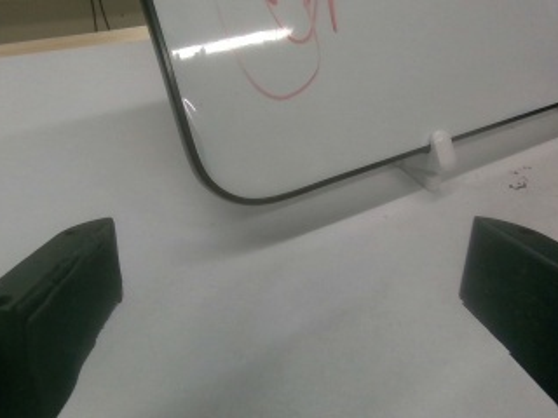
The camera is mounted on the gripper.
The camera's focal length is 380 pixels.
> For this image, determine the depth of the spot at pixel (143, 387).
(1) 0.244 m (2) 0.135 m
2
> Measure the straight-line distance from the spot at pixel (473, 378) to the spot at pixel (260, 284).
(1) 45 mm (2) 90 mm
2
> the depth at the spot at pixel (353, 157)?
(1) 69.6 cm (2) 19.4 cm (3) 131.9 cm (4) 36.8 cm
2
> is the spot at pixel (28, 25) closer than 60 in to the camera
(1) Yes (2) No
1
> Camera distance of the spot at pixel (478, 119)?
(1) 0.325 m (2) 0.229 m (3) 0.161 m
2
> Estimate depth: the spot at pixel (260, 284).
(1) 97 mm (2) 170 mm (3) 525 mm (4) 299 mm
2
